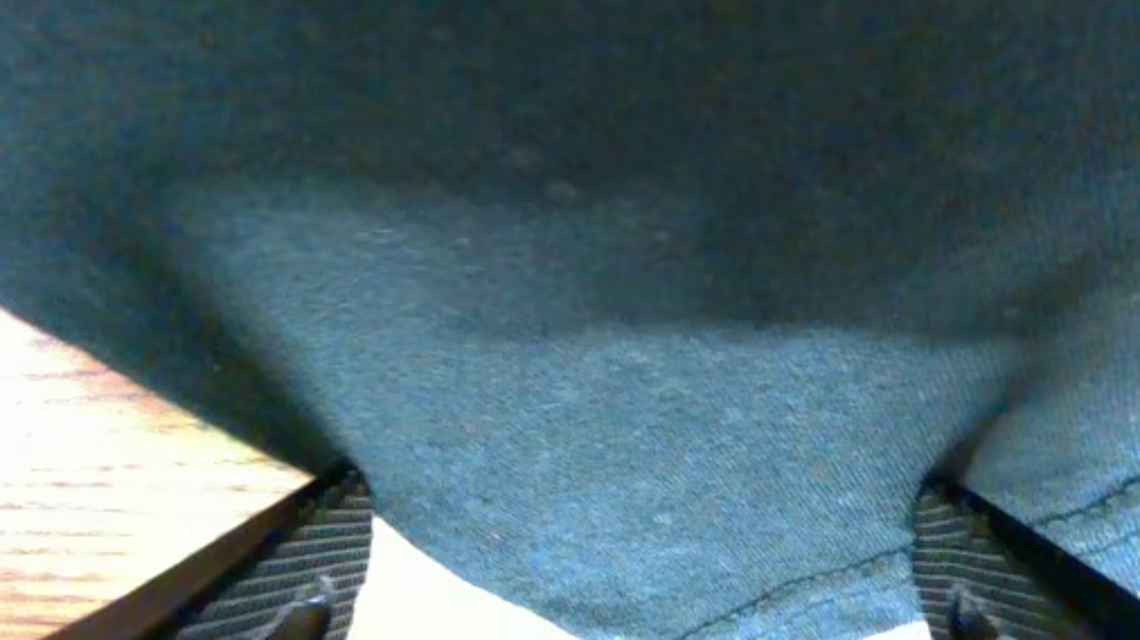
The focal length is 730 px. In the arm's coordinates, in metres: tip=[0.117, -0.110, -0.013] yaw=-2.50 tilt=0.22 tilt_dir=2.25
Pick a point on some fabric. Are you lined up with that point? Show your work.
Fabric: pixel (584, 172)
Spot straight below the gripper: (641, 473)
Gap right in the image ~ -0.005 m
Gap up in the image ~ 0.045 m
Image right, in the arm's axes = (cos(yaw), sin(yaw)) = (cos(-2.50), sin(-2.50)) = (-0.801, -0.598)
Image up, in the arm's axes = (-sin(yaw), cos(yaw)) = (0.598, -0.801)
Move = gap right * image right + gap up * image up = -0.005 * (-0.801, -0.598) + 0.045 * (0.598, -0.801) = (0.031, -0.033) m
Target = tip + move = (0.117, -0.110) + (0.031, -0.033) = (0.148, -0.143) m
Distance to move = sqrt(0.031**2 + (-0.033)**2) = 0.045 m
Lined up (within 0.02 m)? 0.045 >= 0.02, so no
